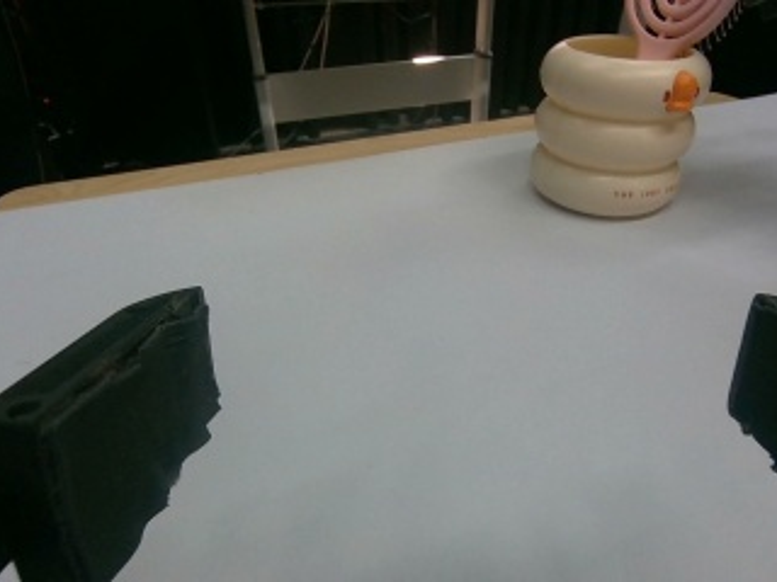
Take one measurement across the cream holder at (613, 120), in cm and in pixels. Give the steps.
True size ≈ 9.4 cm
Edges: (537, 110), (687, 142)
Size in the image = √((687 - 537)² + (142 - 110)²) = 153 px
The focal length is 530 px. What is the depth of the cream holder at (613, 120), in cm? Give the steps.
Distance = focal length × true size / size in the image = 530 × 9.4 / 153 = 32.6 cm
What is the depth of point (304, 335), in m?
0.25
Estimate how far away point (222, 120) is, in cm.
167.8
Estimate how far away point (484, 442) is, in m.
0.20
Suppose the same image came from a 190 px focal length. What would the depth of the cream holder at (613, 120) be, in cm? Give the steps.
Distance = focal length × true size / size in the image = 190 × 9.4 / 153 = 11.7 cm
